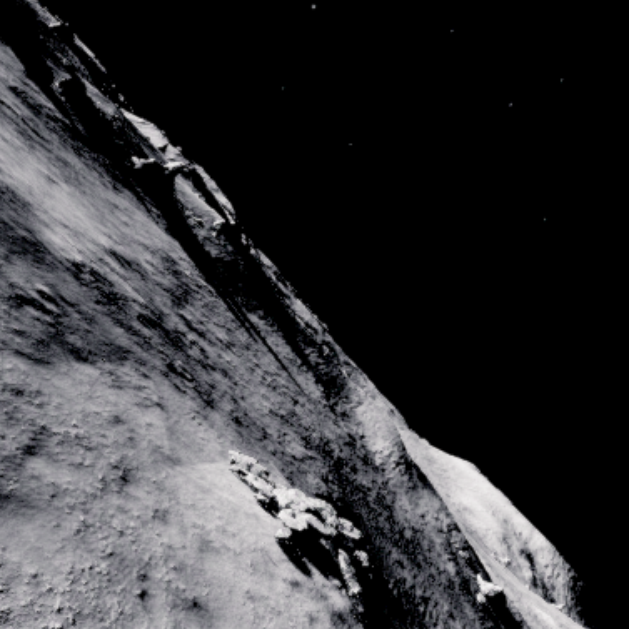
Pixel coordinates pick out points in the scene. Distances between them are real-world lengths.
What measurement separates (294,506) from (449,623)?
34796 mm

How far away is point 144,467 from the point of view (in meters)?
11.6

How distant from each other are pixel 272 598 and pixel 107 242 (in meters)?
21.6

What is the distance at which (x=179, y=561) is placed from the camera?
1009 centimetres

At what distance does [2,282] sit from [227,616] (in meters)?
8.62

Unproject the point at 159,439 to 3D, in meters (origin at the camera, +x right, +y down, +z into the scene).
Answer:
(-3.88, 3.08, 13.36)

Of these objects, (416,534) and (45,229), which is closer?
(45,229)

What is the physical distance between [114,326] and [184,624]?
1035 centimetres

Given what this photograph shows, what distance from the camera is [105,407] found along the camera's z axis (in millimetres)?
12134

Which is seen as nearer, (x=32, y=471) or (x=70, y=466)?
(x=32, y=471)

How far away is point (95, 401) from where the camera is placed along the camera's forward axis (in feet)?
39.2

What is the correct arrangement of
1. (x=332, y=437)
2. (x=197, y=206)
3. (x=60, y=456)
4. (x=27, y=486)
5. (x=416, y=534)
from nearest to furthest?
(x=27, y=486) < (x=60, y=456) < (x=332, y=437) < (x=416, y=534) < (x=197, y=206)

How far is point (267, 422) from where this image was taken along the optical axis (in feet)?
109

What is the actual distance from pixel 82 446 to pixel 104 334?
20.0 feet

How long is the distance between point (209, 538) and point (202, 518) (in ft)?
1.83

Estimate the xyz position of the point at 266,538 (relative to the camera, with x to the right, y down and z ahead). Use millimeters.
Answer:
(-1238, 5572, 13650)

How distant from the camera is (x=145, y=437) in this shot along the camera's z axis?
1274 cm

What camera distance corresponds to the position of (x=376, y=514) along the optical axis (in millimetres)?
45268

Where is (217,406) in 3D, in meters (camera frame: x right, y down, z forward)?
(-4.18, 3.88, 22.99)

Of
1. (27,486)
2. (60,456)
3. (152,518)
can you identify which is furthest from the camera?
(152,518)

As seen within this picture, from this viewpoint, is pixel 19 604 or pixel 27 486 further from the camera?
pixel 27 486

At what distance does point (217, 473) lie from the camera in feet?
50.3

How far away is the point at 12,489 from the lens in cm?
783
